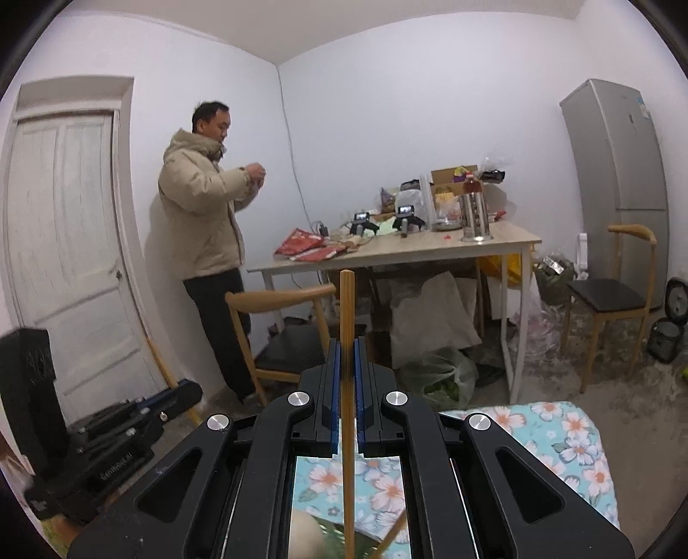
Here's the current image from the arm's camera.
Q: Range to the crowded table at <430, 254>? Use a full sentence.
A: In camera coordinates, the crowded table at <430, 254> has a depth of 857 mm.
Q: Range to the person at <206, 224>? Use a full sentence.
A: In camera coordinates, the person at <206, 224> has a depth of 972 mm.
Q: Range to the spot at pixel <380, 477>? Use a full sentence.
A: In camera coordinates, the spot at pixel <380, 477> has a depth of 317 mm.
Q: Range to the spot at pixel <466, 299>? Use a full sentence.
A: In camera coordinates, the spot at pixel <466, 299> has a depth of 1421 mm.
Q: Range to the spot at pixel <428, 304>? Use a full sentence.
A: In camera coordinates, the spot at pixel <428, 304> has a depth of 1397 mm.
